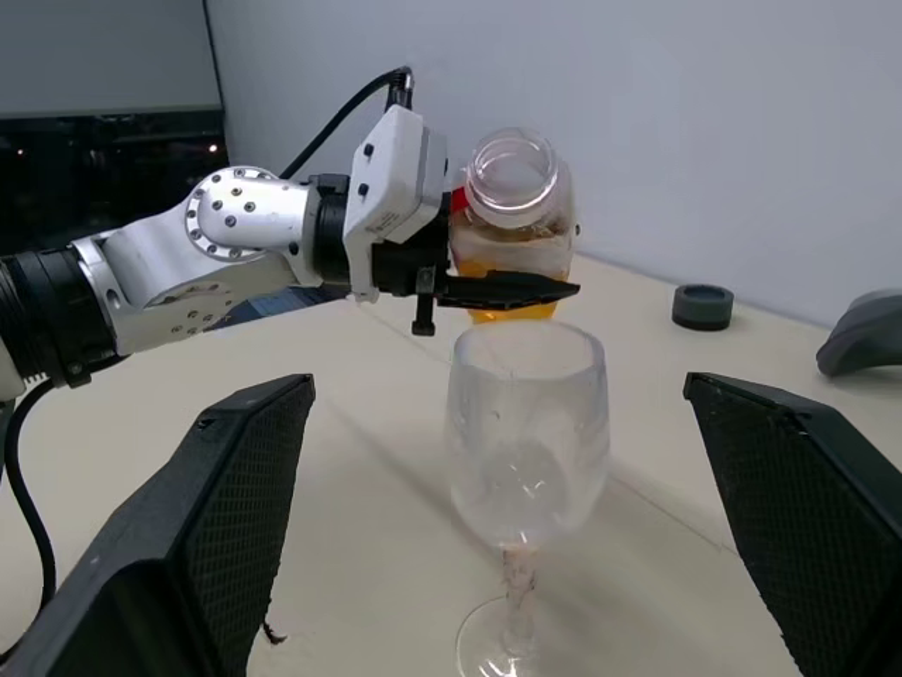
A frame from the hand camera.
Test: the bottle width greater than 12 centimetres? Reply YES or NO.
NO
